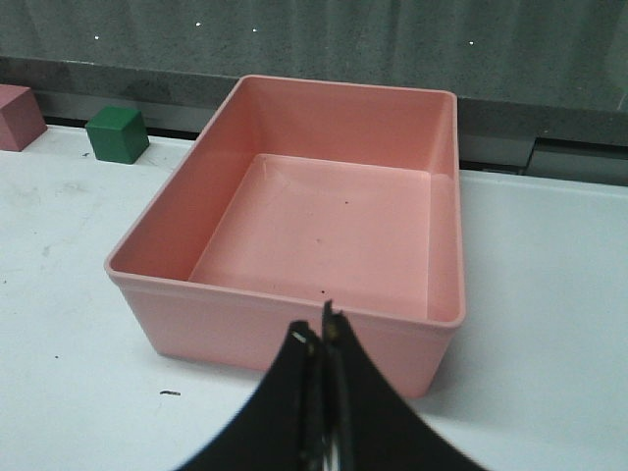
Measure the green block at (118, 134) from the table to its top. 1.8 in
